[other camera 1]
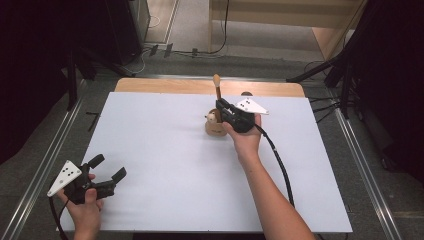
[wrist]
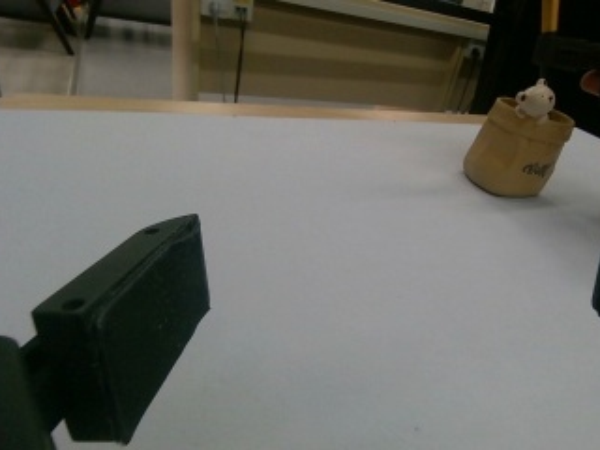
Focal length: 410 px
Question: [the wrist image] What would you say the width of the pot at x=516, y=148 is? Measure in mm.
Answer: 76

